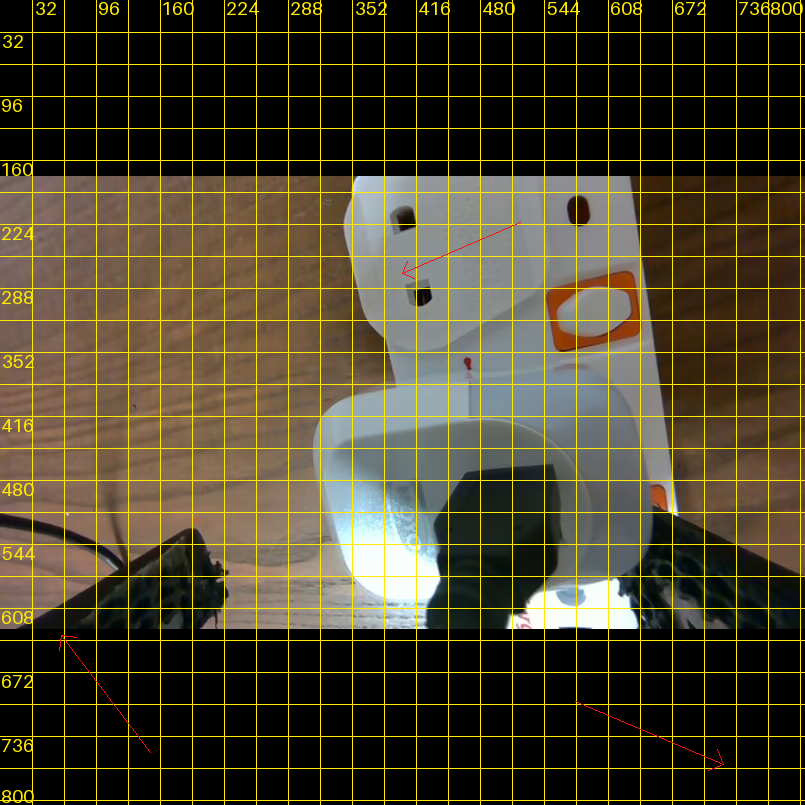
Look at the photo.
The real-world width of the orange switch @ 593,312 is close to 0.8 inches.
